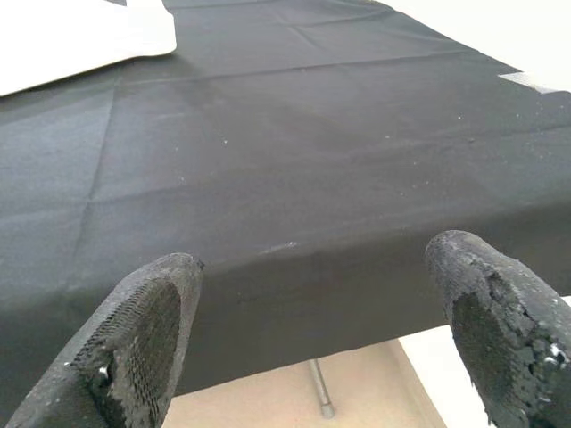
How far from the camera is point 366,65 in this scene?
1.413 feet

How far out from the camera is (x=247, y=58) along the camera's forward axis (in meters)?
0.441

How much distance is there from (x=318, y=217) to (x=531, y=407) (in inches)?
6.82

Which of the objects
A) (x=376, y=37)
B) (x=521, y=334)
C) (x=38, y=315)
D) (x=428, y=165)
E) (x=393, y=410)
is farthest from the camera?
(x=393, y=410)

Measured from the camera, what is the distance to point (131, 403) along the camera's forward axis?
2.53 inches

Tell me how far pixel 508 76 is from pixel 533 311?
0.440m

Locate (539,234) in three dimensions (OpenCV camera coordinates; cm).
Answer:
(17.9, 1.7, 25.4)

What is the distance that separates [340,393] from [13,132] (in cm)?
78.8

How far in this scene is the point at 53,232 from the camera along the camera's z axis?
0.708ft

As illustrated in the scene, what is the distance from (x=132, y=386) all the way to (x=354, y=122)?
294 mm

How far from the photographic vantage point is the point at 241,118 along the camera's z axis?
0.324 meters

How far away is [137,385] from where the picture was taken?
66 mm

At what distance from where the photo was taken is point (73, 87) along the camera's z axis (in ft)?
1.206

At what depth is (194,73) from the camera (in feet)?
1.316

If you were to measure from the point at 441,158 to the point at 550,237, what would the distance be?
0.094 m

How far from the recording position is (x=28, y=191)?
0.242 meters

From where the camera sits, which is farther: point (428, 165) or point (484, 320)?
point (428, 165)

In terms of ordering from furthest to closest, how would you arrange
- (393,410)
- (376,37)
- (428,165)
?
(393,410)
(376,37)
(428,165)

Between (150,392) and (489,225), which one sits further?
(489,225)

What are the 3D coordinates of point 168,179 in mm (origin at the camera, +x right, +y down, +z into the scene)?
(-82, -21, 254)

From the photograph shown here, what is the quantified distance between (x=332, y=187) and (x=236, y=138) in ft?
0.312

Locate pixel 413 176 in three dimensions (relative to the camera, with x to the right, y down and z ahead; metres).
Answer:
(0.094, -0.024, 0.265)

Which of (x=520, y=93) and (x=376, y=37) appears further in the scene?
(x=376, y=37)
